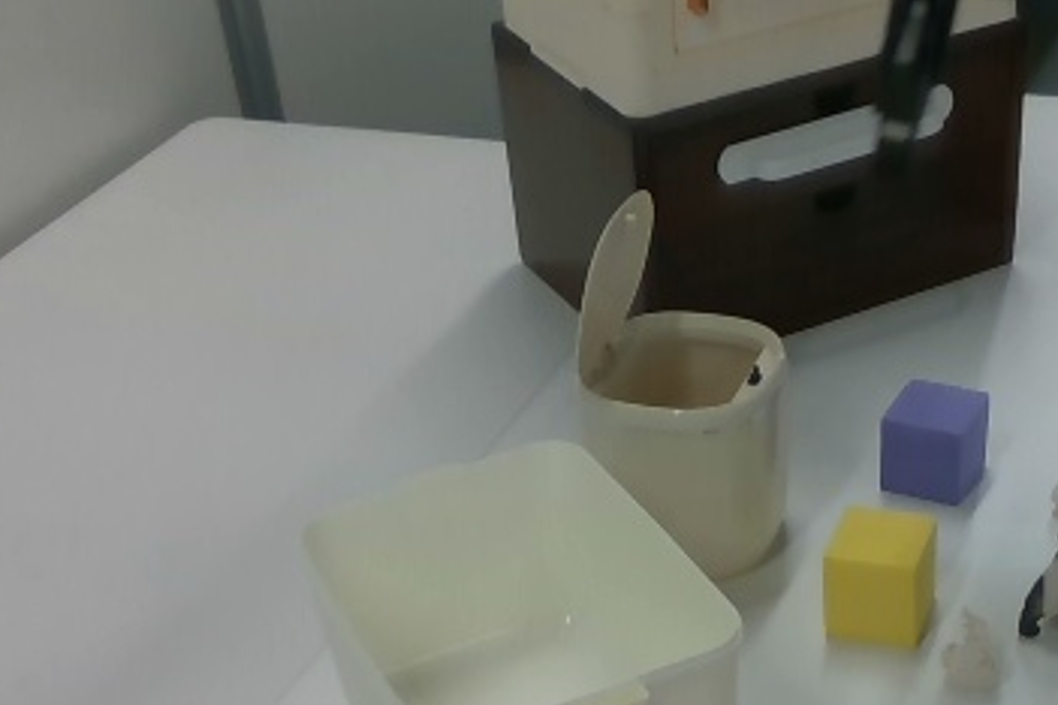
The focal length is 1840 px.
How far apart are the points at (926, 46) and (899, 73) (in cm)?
3.0
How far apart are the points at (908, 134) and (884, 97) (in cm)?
4.8
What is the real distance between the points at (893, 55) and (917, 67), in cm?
1.4
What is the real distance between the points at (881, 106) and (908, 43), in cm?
5.0
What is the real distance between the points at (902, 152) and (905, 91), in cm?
5.9
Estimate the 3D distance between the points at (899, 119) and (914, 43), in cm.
6.9
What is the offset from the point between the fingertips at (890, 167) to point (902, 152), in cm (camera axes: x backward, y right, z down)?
2.2, 0.4, -0.4
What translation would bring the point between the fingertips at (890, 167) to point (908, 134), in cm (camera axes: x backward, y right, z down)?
2.2, 0.8, -1.4
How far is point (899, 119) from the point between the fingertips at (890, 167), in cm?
4.0
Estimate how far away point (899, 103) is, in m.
1.023
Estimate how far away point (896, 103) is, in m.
1.024
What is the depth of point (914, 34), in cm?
98.2
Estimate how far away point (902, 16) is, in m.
0.984
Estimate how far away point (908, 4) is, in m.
0.984
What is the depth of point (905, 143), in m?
1.060
